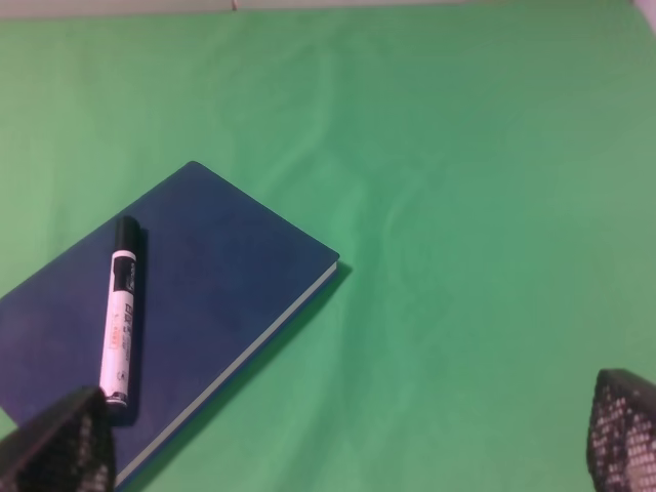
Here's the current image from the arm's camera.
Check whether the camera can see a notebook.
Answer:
Yep.
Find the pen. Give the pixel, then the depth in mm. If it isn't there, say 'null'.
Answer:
(x=119, y=313), 388 mm
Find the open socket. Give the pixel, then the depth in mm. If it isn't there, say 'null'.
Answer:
null
